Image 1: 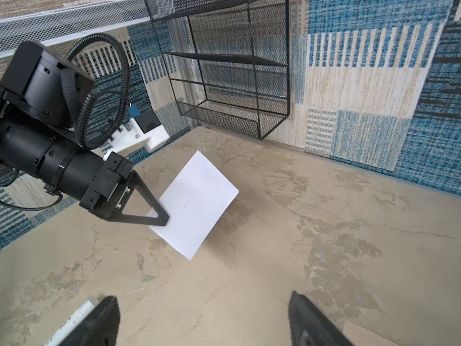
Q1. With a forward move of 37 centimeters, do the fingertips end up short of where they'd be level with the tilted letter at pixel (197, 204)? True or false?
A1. False.

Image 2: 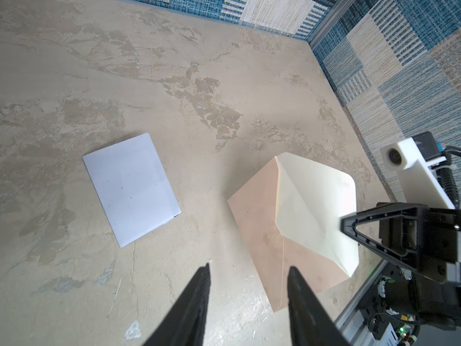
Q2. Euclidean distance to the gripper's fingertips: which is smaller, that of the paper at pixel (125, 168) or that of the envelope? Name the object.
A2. The envelope.

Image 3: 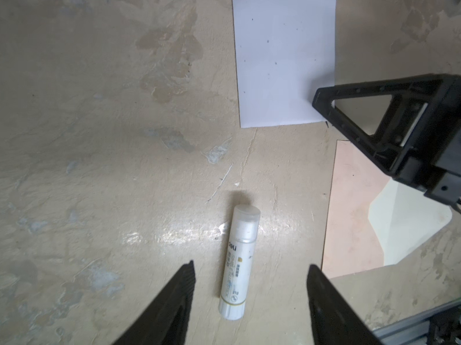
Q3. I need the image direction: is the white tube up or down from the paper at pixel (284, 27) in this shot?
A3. Down.

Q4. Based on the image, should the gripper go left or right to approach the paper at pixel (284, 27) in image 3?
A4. Right.

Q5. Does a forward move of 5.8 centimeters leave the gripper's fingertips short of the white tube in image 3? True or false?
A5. True.

